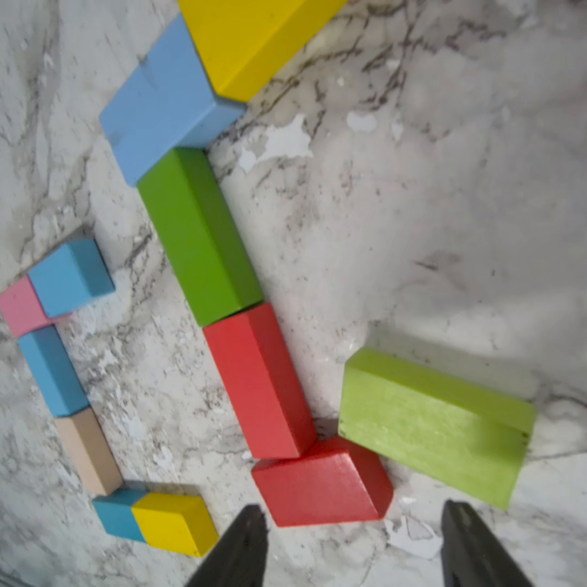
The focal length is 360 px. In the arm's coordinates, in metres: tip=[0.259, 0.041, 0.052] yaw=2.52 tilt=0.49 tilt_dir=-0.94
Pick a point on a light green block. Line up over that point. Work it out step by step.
Light green block: at (433, 425)
Spot straight below the gripper: (393, 450)
Error right in the picture ≈ 0.013 m
Error up in the picture ≈ 0.013 m
Picture right, in the arm's axes = (cos(yaw), sin(yaw)) = (cos(2.52), sin(2.52)) = (-0.813, 0.582)
Picture up, in the arm's axes = (-sin(yaw), cos(yaw)) = (-0.582, -0.813)
Move = error right · picture right + error up · picture up = 0.013 · (-0.813, 0.582) + 0.013 · (-0.582, -0.813) = (-0.018, -0.003) m
Goal = tip + move = (0.259, 0.041) + (-0.018, -0.003) = (0.241, 0.038) m
Distance to move = √((-0.018)² + (-0.003)²) = 0.018 m
Lined up before moving (within 0.02 m)? 0.018 < 0.02, so yes
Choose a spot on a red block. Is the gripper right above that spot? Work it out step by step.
Red block: at (260, 382)
Spot straight below the gripper: (393, 450)
Error right in the picture ≈ -0.057 m
Error up in the picture ≈ 0.011 m
Picture right, in the arm's axes = (cos(yaw), sin(yaw)) = (cos(2.52), sin(2.52)) = (-0.813, 0.582)
Picture up, in the arm's axes = (-sin(yaw), cos(yaw)) = (-0.582, -0.813)
Move = error right · picture right + error up · picture up = -0.057 · (-0.813, 0.582) + 0.011 · (-0.582, -0.813) = (0.040, -0.042) m
Goal = tip + move = (0.259, 0.041) + (0.040, -0.042) = (0.299, -0.001) m
Distance to move = √(0.040² + (-0.042)²) = 0.058 m
Lined up (within 0.02 m)? 0.058 ≥ 0.02, so no
